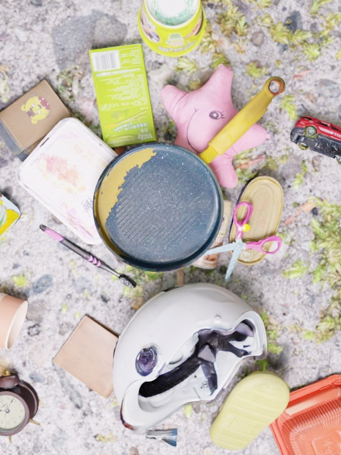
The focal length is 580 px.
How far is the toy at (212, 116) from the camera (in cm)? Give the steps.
Edges: (168, 84), (229, 189)
True size across the view ≈ 19.2 cm
Apparent size = √((229 - 168)² + (189 - 84)²) = 121 px
Distance = focal length × true size / apparent size = 580 × 19.2 / 121 = 92.0 cm
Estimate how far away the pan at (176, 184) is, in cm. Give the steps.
Edges: (269, 78), (269, 254)
True size across the view ≈ 26.3 cm
Apparent size = 254 - 78 = 176 px
Distance = focal length × true size / apparent size = 580 × 26.3 / 176 = 86.7 cm
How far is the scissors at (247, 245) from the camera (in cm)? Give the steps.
Edges: (225, 281), (278, 235)
True size across the view ≈ 11.2 cm
Apparent size = √((278 - 225)² + (281 - 235)²) = 70 px
Distance = focal length × true size / apparent size = 580 × 11.2 / 70 = 92.8 cm
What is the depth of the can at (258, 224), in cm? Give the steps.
Edges: (266, 176), (246, 265)
True size across the view ≈ 15.1 cm
Apparent size = √((266 - 246)² + (265 - 176)²) = 91 px
Distance = focal length × true size / apparent size = 580 × 15.1 / 91 = 96.2 cm
